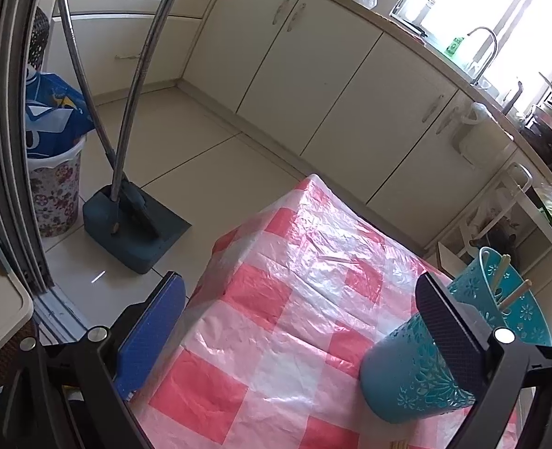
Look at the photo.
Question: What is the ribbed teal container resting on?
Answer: A checked tablecloth

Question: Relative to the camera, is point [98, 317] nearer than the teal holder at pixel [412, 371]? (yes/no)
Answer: no

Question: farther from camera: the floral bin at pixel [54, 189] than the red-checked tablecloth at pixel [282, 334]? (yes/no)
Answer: yes

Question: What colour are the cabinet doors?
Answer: Off-white or cream

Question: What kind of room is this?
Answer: It looks like a kitchen with pale cabinets and a tiled floor.

